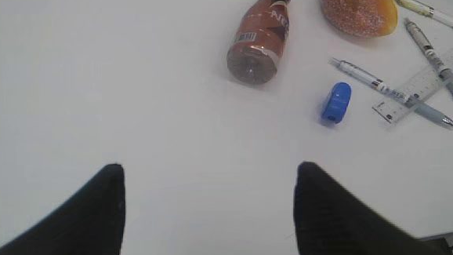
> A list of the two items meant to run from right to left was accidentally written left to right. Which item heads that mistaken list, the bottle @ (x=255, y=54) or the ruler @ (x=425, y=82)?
The bottle
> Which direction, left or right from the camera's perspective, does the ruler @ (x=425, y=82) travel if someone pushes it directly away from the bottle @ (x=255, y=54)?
Right
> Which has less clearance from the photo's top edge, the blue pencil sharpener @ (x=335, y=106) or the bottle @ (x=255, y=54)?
The bottle
